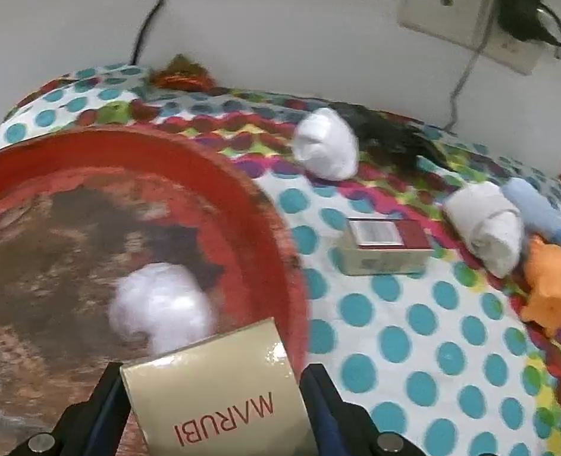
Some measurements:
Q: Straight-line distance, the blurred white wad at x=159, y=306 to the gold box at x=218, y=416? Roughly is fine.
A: About 105 mm.
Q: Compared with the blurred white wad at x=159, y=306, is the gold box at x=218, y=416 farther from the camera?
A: No.
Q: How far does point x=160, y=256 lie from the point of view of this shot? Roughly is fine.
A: About 237 mm.
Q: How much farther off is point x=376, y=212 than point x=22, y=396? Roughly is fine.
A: About 141 mm.
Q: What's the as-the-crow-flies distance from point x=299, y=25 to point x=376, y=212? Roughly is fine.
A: About 217 mm.
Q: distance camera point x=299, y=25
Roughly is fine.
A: About 352 mm.
